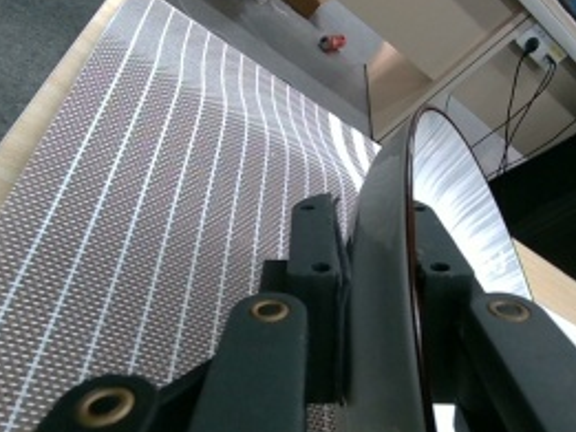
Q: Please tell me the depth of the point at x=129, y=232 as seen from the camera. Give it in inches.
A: 6.8
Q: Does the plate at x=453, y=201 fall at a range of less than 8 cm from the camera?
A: no
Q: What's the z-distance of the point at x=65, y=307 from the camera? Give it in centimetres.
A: 14.7
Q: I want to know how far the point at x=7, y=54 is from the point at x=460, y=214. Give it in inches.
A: 43.2
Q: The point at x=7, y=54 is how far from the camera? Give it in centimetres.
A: 100.6
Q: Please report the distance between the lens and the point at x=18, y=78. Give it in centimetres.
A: 98.9
